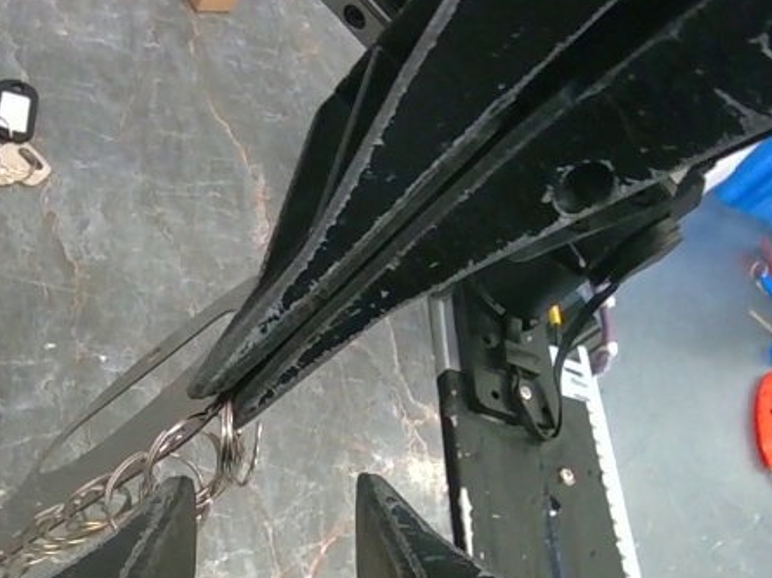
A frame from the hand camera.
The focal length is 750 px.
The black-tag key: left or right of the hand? Left.
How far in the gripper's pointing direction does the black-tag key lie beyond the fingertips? Approx. 11.3 inches.
